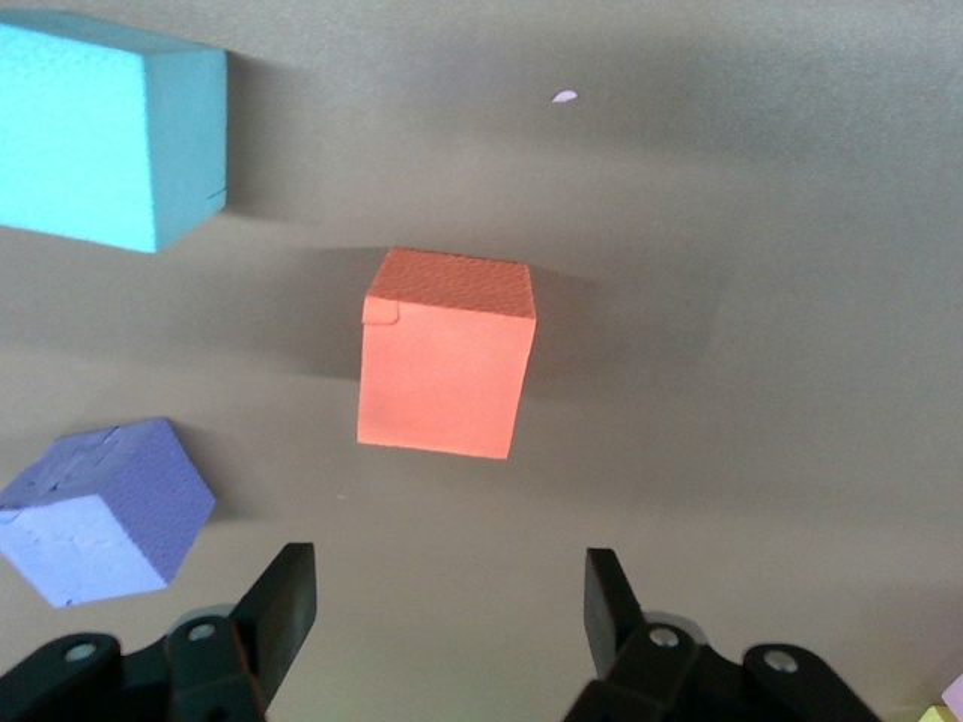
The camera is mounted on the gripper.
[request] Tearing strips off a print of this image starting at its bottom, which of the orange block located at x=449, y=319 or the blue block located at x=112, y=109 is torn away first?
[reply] the orange block
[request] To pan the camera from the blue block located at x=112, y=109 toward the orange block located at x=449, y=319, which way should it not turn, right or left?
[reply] left
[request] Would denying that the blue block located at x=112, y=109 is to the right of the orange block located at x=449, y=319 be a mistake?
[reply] no
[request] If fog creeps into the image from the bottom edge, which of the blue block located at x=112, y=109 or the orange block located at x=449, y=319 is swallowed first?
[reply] the orange block
